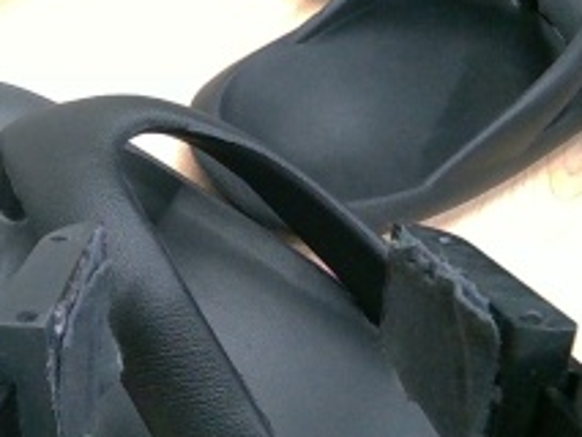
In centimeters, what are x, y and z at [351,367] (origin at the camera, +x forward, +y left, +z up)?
(17.6, -1.7, -4.4)

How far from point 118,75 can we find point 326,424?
0.158 m

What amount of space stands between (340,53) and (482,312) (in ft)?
0.643

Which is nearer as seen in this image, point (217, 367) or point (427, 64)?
point (217, 367)

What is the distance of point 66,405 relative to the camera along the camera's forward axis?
0.074 m

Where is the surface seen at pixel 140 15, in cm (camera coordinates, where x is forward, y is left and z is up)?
(26.1, 6.7, 9.0)

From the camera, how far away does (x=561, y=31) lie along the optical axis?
0.309 meters

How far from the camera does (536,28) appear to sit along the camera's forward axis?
1.021 feet

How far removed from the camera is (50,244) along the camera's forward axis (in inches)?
3.58

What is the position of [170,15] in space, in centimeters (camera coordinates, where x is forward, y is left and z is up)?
(26.8, 5.5, 9.2)

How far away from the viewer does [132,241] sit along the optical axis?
0.421 feet

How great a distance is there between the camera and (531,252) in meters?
0.265

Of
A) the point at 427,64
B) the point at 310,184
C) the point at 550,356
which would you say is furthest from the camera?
the point at 427,64

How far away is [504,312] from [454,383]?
1.6 centimetres

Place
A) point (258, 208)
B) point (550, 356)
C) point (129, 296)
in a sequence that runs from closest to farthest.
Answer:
point (550, 356), point (129, 296), point (258, 208)

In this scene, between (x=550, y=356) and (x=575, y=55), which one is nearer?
(x=550, y=356)

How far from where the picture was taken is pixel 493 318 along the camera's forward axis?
3.24 inches

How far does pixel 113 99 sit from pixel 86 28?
0.110 metres

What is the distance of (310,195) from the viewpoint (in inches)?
6.55

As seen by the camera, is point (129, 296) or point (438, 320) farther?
point (129, 296)

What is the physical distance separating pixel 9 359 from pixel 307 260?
12.5cm

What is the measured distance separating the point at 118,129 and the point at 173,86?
103mm

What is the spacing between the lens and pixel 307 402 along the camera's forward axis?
0.546ft
